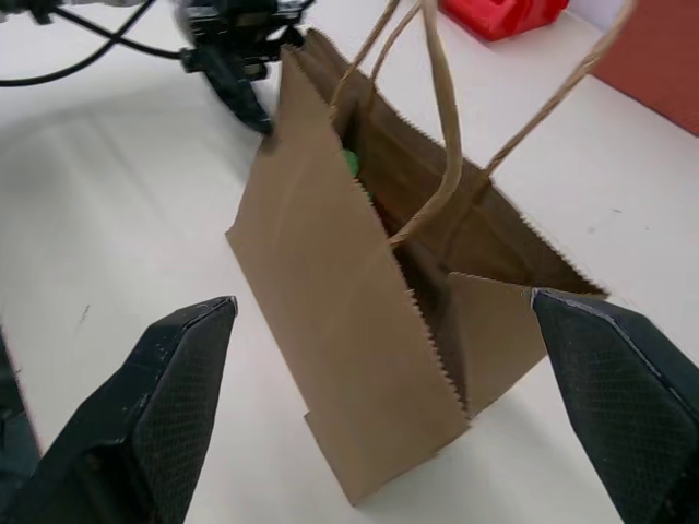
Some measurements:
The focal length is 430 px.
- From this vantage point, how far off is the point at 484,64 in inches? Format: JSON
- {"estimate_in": 20.2}
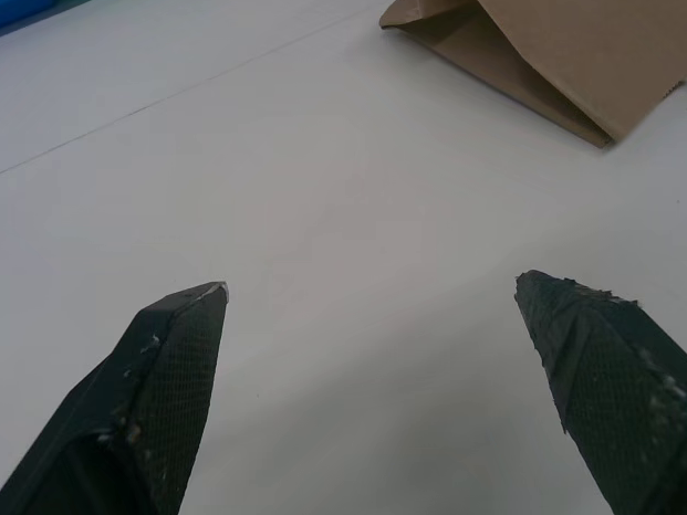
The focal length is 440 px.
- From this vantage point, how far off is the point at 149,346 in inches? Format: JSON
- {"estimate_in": 2.6}
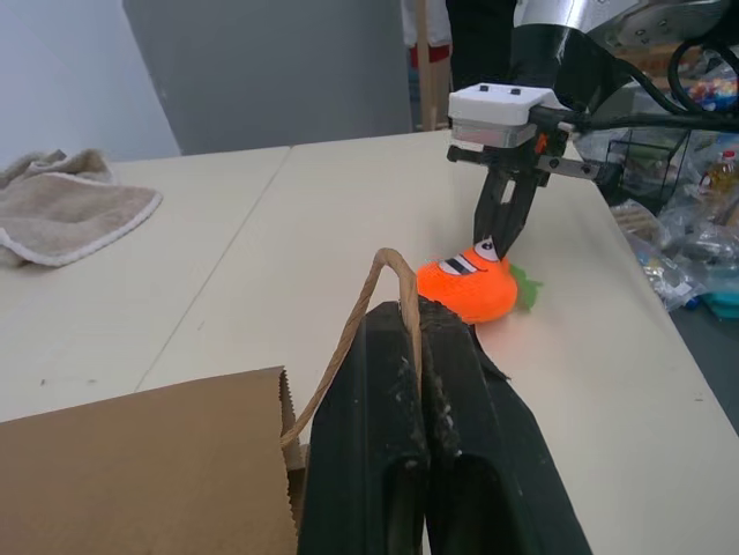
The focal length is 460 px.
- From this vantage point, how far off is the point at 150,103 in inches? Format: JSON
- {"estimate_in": 35.3}
